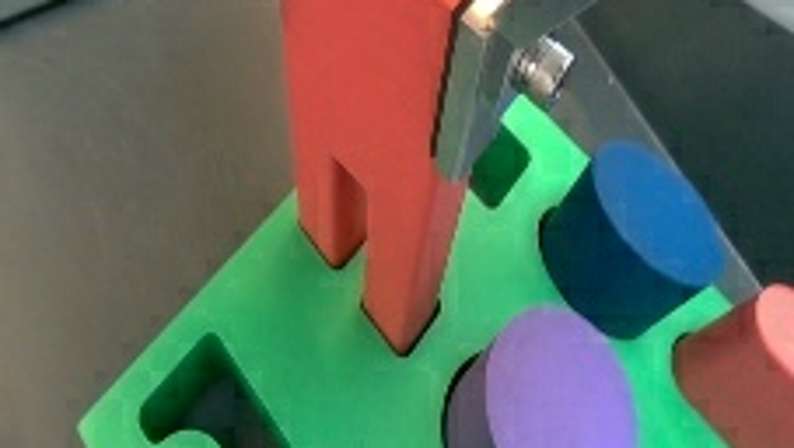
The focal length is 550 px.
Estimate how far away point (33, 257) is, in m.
0.283
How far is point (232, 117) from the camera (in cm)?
32.4
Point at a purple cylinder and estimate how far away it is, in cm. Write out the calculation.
Pixel: (540, 428)
Edge pixels: (448, 441), (628, 396)
Span in the image = sqrt((628 - 448)^2 + (441 - 396)^2) = 186 px
True span: about 6.3 cm
Depth = focal length * true span / span in the image = 550 * 6.3 / 186 = 18.6 cm
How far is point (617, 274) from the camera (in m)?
0.210
